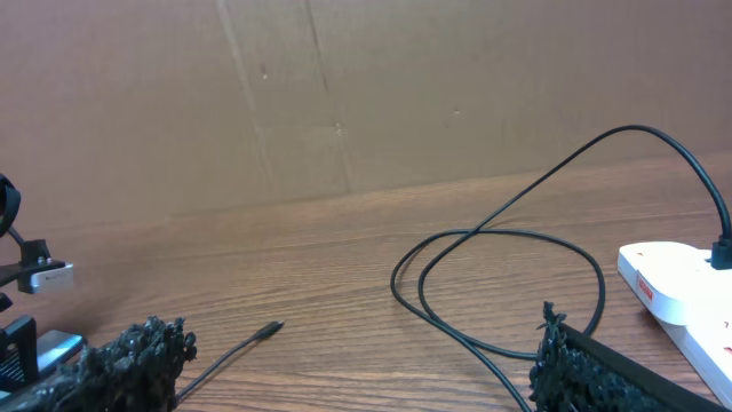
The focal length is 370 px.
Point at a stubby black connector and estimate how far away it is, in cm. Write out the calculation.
Location: (723, 246)
Endpoints: (721, 237), (721, 269)
Apparent size = 269 − 237 = 32 px
Real size ≈ 2.4 cm
Depth = focal length × real size ÷ apparent size = 370 × 2.4 ÷ 32 = 27.8 cm
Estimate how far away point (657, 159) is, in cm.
53.9
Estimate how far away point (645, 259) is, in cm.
32.0
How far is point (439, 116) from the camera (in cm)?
58.0
